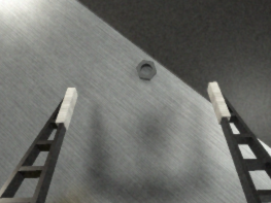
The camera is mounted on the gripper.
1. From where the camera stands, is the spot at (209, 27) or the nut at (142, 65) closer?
the nut at (142, 65)
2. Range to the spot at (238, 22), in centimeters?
90.0 cm
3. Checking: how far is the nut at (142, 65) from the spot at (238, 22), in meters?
0.893 m
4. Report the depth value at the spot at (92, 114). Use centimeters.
19.7 cm
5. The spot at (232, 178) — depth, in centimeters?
18.3 cm
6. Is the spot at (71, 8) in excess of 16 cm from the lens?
yep
